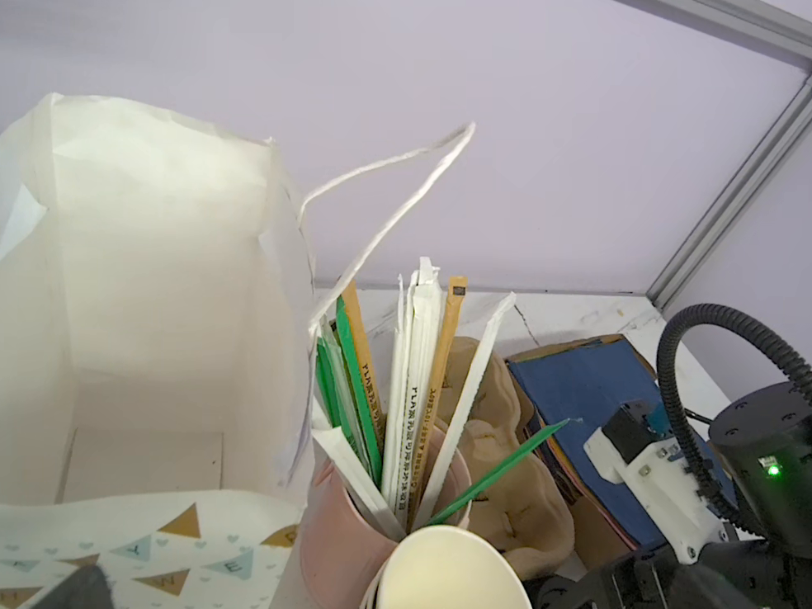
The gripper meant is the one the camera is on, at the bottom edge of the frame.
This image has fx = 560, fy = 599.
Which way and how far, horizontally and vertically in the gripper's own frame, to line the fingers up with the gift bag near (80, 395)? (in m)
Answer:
Left: 0.238 meters; down: 0.168 meters
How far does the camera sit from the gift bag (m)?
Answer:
0.413 meters
